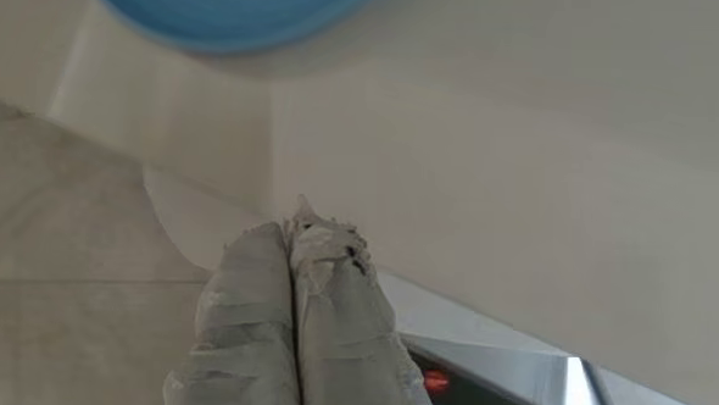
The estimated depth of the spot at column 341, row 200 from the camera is 12.5 inches.
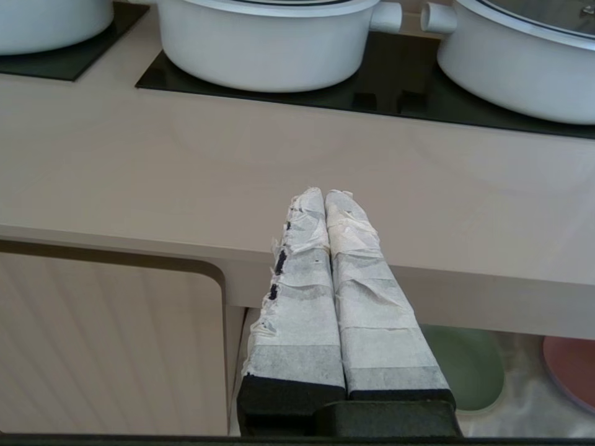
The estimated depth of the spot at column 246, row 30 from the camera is 18.9 inches.
